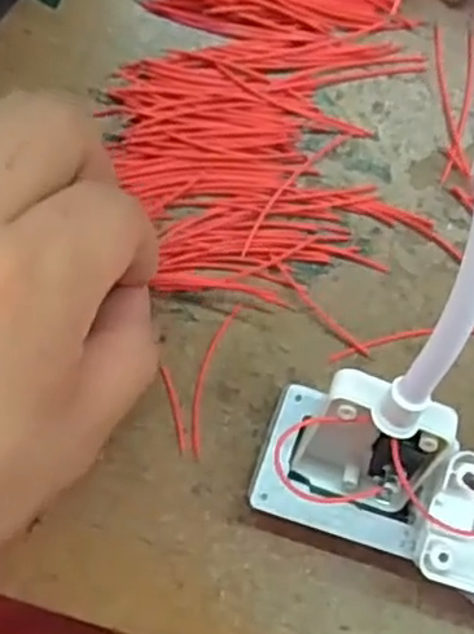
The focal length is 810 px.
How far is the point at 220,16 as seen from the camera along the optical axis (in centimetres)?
26.3

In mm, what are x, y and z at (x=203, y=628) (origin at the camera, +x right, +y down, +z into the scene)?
(-10, 98, 250)

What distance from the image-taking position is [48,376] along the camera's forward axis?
0.18 metres

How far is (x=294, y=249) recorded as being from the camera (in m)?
0.26

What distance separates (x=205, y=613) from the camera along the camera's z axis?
0.822 feet

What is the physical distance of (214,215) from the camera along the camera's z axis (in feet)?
0.84

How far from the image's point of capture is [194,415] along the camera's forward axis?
25.6 cm

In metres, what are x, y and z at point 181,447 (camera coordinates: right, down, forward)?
(-0.017, 0.041, 0.254)

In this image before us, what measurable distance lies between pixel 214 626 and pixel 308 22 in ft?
0.64

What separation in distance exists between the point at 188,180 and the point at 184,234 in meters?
0.02

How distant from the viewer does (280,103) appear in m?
0.26

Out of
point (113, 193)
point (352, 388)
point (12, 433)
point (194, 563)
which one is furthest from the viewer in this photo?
point (194, 563)

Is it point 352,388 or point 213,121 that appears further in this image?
point 213,121

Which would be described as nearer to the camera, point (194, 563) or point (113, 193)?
point (113, 193)

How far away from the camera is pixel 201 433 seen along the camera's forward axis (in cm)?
25.6

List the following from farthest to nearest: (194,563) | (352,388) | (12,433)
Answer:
(194,563) > (352,388) > (12,433)

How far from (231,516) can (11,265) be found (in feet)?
0.40

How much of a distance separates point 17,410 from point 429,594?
15.5 centimetres

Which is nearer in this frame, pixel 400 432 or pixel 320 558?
pixel 400 432

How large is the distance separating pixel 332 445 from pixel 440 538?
0.144 feet

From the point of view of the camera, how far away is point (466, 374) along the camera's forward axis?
0.26 m

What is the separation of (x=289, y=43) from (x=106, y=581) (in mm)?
179

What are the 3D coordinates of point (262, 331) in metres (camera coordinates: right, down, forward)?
(0.008, 0.005, 0.261)
